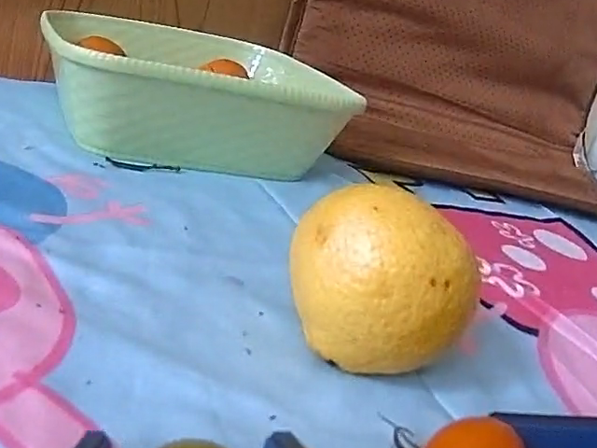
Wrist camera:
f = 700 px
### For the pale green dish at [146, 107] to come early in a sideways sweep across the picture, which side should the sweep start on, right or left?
Left.

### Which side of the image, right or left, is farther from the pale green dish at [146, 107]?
Right.

